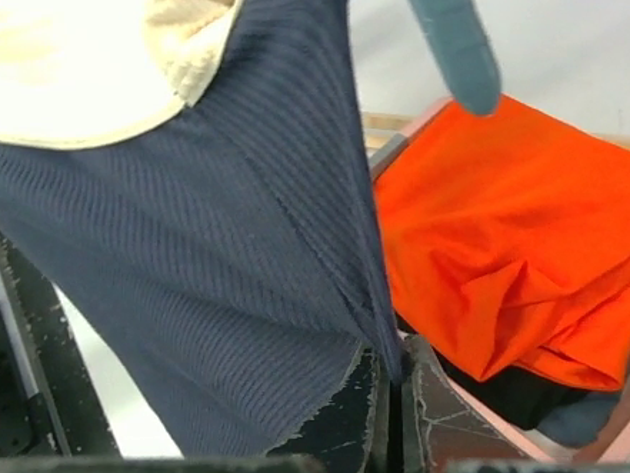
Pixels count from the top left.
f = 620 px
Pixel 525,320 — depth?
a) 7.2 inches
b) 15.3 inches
b) 15.3 inches

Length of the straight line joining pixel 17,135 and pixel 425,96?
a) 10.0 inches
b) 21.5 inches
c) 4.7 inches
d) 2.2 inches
b) 21.5 inches

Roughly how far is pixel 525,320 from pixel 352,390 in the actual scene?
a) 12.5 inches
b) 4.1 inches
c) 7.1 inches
a) 12.5 inches

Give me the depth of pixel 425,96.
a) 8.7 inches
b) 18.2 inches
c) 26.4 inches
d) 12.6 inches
c) 26.4 inches

